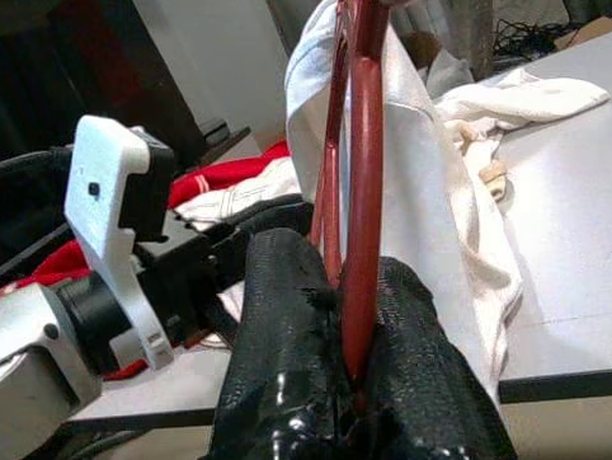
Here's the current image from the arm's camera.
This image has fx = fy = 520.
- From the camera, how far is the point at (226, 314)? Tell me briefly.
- Along the camera's viewing axis, the point at (226, 314) is 24.4 centimetres out.
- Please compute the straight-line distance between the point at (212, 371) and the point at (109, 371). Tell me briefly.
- Measured in 3D, the distance from the point at (212, 371) to the point at (109, 371) is 15.9 centimetres.
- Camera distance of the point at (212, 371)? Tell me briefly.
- The range from the camera to the point at (212, 371) is 37.5 centimetres.
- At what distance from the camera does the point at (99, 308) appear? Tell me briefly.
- Along the camera's viewing axis, the point at (99, 308) is 21.4 centimetres out.
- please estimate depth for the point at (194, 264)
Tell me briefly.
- Relative to the camera, the point at (194, 264) sits at a depth of 23.5 centimetres.
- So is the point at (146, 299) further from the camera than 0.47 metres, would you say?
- No.
